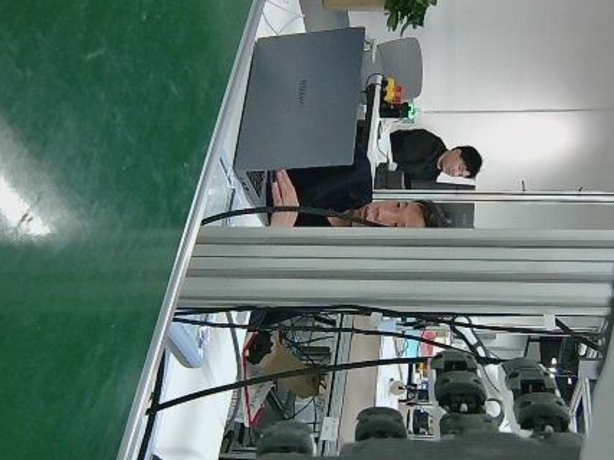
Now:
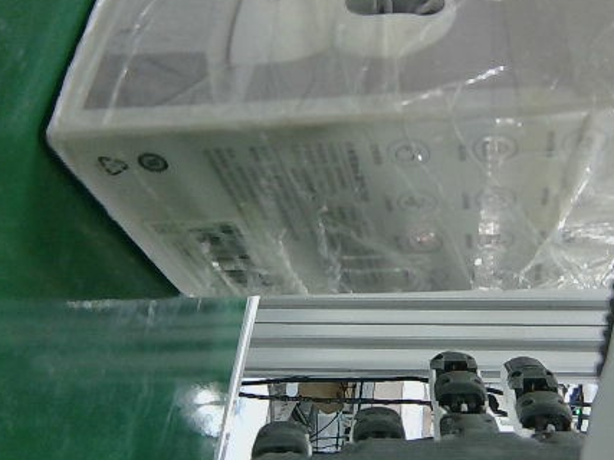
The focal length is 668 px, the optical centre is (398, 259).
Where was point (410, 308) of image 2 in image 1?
[350, 246]
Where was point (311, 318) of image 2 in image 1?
[259, 254]
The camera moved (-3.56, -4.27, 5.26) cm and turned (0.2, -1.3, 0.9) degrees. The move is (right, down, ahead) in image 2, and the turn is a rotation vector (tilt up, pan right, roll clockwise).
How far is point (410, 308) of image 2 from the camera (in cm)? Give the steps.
Same point in image 1: (350, 246)
Lens distortion: small
Corrected for the turn = (350, 246) rotated by (-0.2, 1.3, -0.9) degrees = (365, 249)
Parallax in y = 249 − 308 = -59 px
Pixels from centre = 249 − 259 = -10 px
Depth = (focal length × move down − pixels from centre × move ahead) / parallax = (668 × (-4.27) − (-10) × 5.26) / (-59) = (-2852.36 − (-52.6)) / (-59) = -2799.76 / (-59) = 47.5 cm
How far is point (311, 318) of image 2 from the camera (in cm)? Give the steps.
Same point in image 1: (259, 254)
Lens distortion: small
Corrected for the turn = (259, 254) rotated by (-0.2, 1.3, -0.9) degrees = (275, 258)
Parallax in y = 258 − 318 = -60 px
Pixels from centre = 258 − 259 = -1 px
Depth = (focal length × move down − pixels from centre × move ahead) / parallax = (668 × (-4.27) − (-1) × 5.26) / (-60) = (-2852.36 − (-5.26)) / (-60) = -2847.1 / (-60) = 47.5 cm
